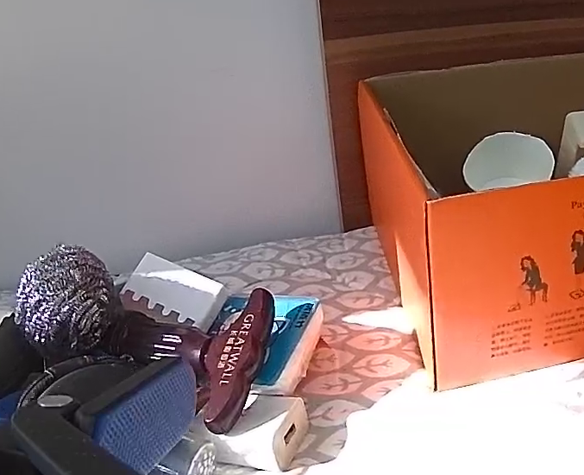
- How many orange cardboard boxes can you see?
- There is one orange cardboard box.
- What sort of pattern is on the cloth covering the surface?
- A repeating leaf pattern
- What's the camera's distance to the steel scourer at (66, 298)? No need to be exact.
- The camera is 26 centimeters from the steel scourer at (66, 298).
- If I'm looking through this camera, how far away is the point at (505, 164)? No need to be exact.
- 40 centimeters from the camera.
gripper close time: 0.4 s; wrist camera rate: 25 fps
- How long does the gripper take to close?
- The gripper takes 0.4 s to close.
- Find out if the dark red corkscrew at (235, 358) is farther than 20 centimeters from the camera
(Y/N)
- Y
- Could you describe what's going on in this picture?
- A sunlit surface with a leaf-patterned cover holds a cluster of small items on the left, including a steel scourer, a dark red object with lettering, a blue packet and a white charger block. On the right is an open orange cardboard box with a pale, round-rimmed container inside. Behind them are a plain pale wall and a dark wooden panel.
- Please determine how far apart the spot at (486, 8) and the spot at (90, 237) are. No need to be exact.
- The distance is about 33 centimeters.
